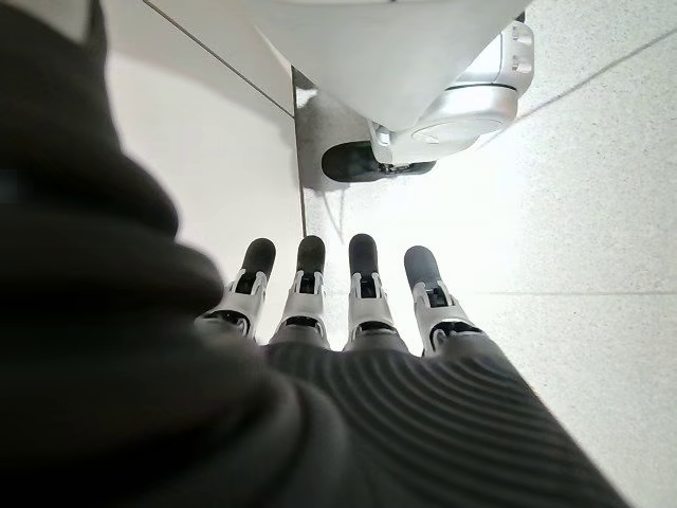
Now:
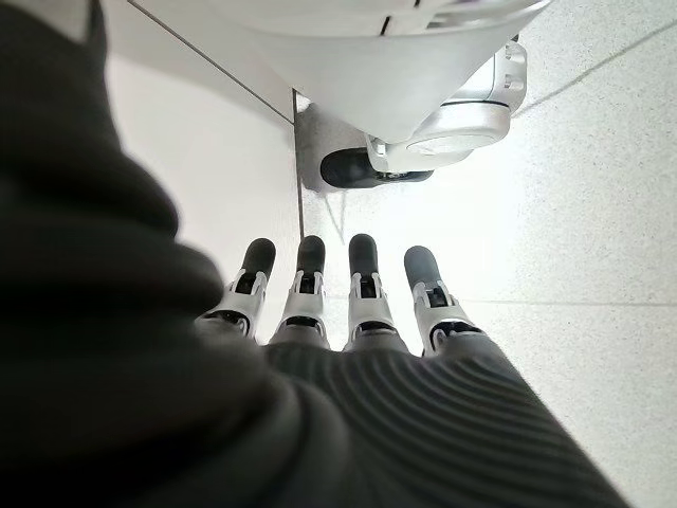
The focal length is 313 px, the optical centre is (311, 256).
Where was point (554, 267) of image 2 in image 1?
[559, 257]
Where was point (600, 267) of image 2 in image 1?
[605, 256]
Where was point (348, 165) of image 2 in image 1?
[349, 160]
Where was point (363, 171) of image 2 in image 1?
[365, 166]
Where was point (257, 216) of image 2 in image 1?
[260, 211]
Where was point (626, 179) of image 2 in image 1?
[631, 167]
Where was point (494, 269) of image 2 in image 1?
[499, 260]
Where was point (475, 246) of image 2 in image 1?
[479, 237]
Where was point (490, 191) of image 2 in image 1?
[493, 182]
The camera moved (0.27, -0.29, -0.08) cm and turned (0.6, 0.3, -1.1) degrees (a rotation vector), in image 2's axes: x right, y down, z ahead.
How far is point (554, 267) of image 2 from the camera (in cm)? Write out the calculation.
In image 1: (559, 257)
Lens distortion: small
Without the rotation = (559, 257) rotated by (-0.6, -0.3, 1.1) degrees = (556, 265)
Shift in x = 556 - 554 = 2 px, too small to triangulate
Depth by eye ≈ 48.5 cm
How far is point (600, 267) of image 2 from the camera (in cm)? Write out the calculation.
In image 1: (605, 256)
Lens distortion: small
Without the rotation = (605, 256) rotated by (-0.6, -0.3, 1.1) degrees = (602, 265)
Shift in x = 602 - 600 = 2 px, too small to triangulate
Depth by eye ≈ 46.9 cm
